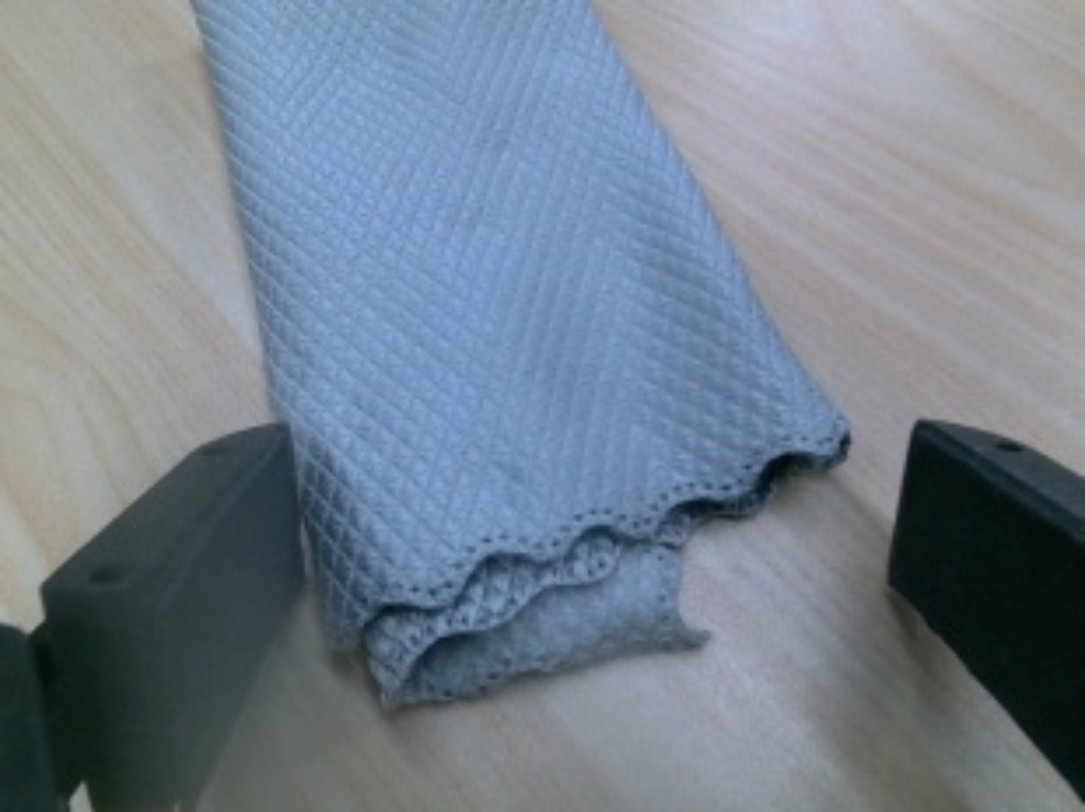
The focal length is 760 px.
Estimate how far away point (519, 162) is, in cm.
12.6
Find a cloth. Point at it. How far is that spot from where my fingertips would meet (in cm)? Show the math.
Where the fingertips would meet: at (587, 463), depth ≈ 11.2 cm
Cloth: at (488, 264), depth ≈ 11.6 cm
Ahead = object depth − fingertip depth = 11.6 − 11.2 = 0.4 cm
Right of the fingertips ≈ -1.5 cm
Down from the fingertips ≈ -3.0 cm
Straight-line distance = √(ahead² + right² + down²) = √(0.4² + (-1.5)² + (-3.0)²) = 3.4 cm
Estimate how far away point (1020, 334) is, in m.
0.120
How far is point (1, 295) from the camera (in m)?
0.127
